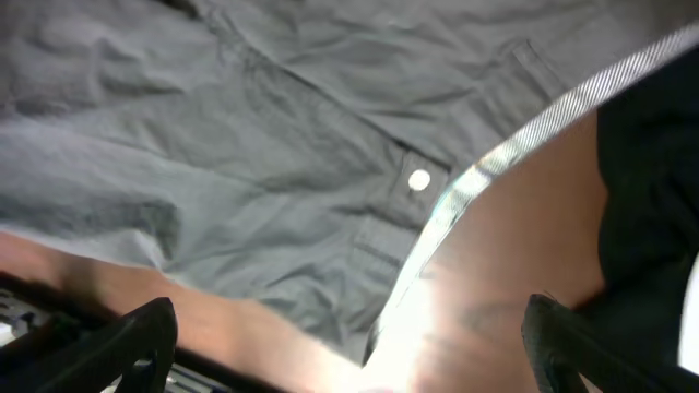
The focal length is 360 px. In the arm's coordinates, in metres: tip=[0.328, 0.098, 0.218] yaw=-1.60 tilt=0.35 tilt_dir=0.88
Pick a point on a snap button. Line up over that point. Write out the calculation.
Snap button: at (419, 179)
Spot straight below the gripper: (420, 180)
Gap right in the picture ≈ 0.000 m
Gap up in the picture ≈ 0.002 m
Picture right, in the arm's axes = (cos(yaw), sin(yaw)) = (cos(-1.60), sin(-1.60)) = (-0.029, -1.000)
Picture up, in the arm's axes = (-sin(yaw), cos(yaw)) = (1.000, -0.029)
Move = gap right × picture right + gap up × picture up = 0.000 × (-0.029, -1.000) + 0.002 × (1.000, -0.029) = (0.002, 0.000) m
New position = tip + move = (0.328, 0.098) + (0.002, 0.000) = (0.330, 0.098) m
Distance to move = √(0.002² + 0.000²) = 0.002 m
Already lined up (within 0.02 m)? 0.002 < 0.02, so yes
